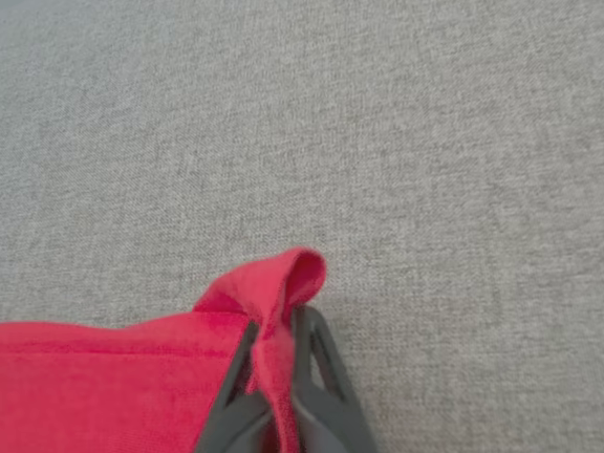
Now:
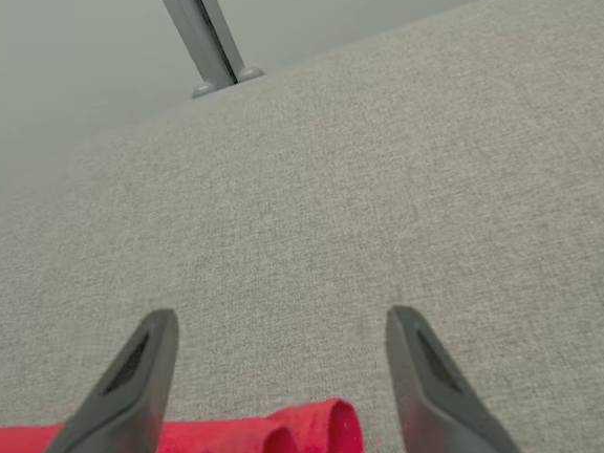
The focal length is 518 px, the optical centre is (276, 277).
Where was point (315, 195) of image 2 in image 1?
[319, 217]
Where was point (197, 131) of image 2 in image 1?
[151, 28]
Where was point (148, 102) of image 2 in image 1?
out of view
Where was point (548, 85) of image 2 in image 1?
out of view
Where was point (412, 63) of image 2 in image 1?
out of view
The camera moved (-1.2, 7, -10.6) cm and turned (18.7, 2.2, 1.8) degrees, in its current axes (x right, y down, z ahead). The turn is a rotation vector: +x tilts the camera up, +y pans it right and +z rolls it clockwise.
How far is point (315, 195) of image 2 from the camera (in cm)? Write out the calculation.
Same point in image 1: (319, 217)
Lens distortion: small
With the camera's turn undone = (319, 217) rotated by (-18.7, -2.2, -1.8) degrees = (300, 387)
Disparity in y = 387 - 195 = 192 px
Pixels from centre = 387 - 277 = 110 px
Depth = (focal length · move down - pixels from centre · move ahead) / disparity = (518 · 7 - 110 · (-10.6)) / 192 = (3626 - (-1166)) / 192 = 4792 / 192 = 25.0 cm
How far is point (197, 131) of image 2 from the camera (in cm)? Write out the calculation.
Same point in image 1: (151, 28)
Lens distortion: small
With the camera's turn undone = (151, 28) rotated by (-18.7, -2.2, -1.8) degrees = (137, 216)
Disparity in y = 216 - 131 = 85 px
Pixels from centre = 216 - 277 = -61 px
Depth = (focal length · move down - pixels from centre · move ahead) / disparity = (518 · 7 - (-61) · (-10.6)) / 85 = (3626 - 646.6) / 85 = 2979.4 / 85 = 35.1 cm
